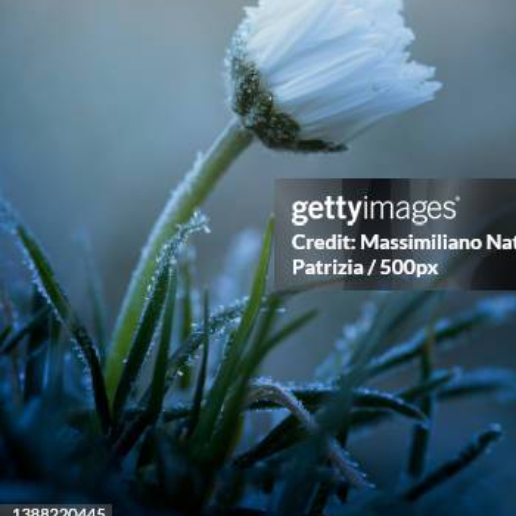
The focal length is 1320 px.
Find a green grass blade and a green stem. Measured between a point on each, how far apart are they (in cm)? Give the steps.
Green grass blade: pixel (236, 345), depth: about 7.8 cm
Green stem: pixel (164, 232), depth: about 8.8 cm
Difference across the image: about 0.8 cm
Depth difference = 8.8 - 7.8 = 1.0 cm
Straight-line distance = sqrt(difference across the image^2 + depth difference^2) = sqrt(0.8^2 + 1.0^2) = 1.3 cm
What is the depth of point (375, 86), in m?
0.087
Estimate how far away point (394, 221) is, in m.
0.116
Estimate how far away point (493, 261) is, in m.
0.116
